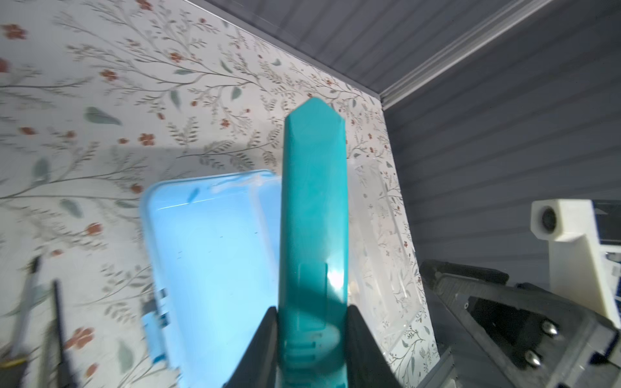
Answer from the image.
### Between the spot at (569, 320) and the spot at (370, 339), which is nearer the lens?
the spot at (370, 339)

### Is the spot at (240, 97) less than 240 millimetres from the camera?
no

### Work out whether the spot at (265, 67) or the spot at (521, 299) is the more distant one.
the spot at (265, 67)

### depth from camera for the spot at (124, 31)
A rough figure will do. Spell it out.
two hundred eighty-five millimetres

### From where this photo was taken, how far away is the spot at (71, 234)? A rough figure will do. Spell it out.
two hundred twelve millimetres

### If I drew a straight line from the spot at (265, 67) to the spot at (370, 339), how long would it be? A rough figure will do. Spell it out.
four hundred sixty-three millimetres

